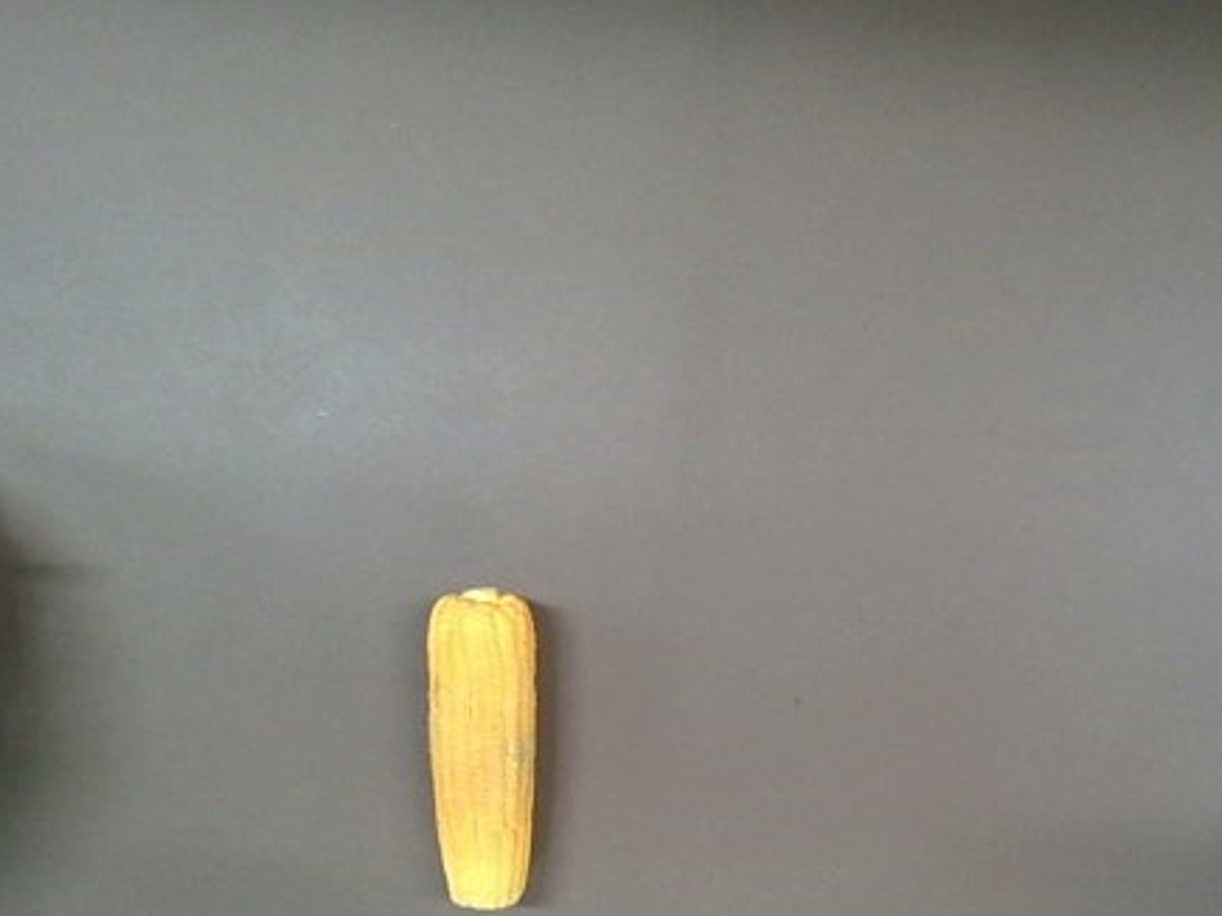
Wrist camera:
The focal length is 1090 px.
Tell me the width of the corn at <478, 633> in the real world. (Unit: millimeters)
~49 mm
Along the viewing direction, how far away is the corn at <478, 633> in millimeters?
~510 mm
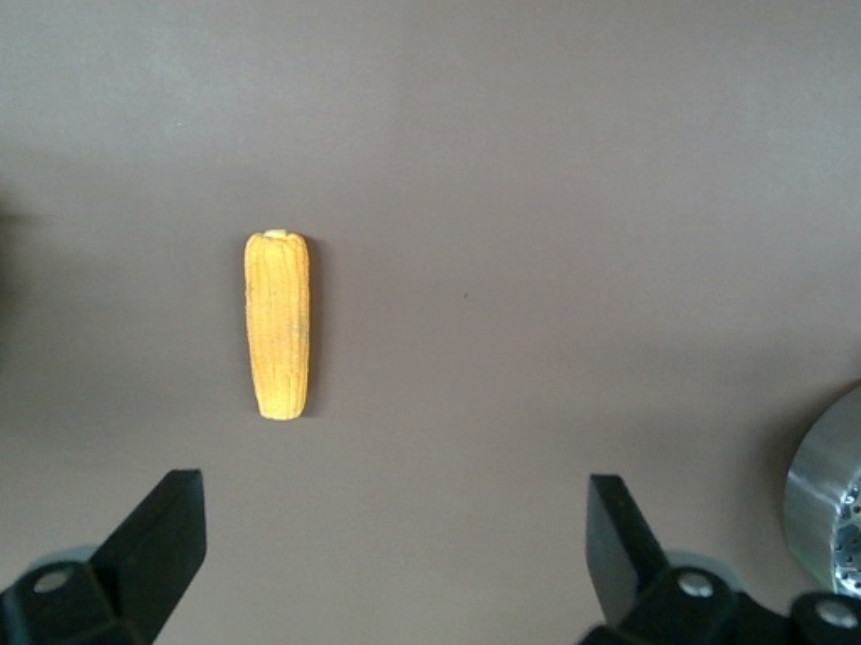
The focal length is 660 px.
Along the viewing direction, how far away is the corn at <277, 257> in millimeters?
~513 mm
